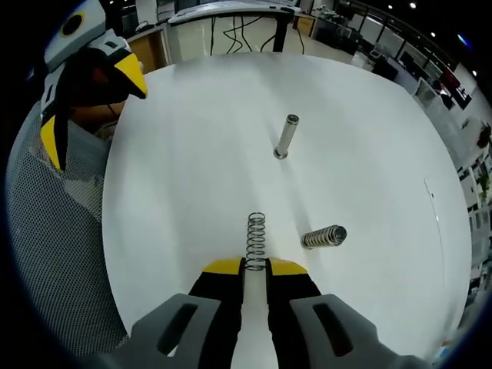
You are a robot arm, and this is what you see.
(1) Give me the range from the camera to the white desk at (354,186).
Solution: approx. 18.1 centimetres
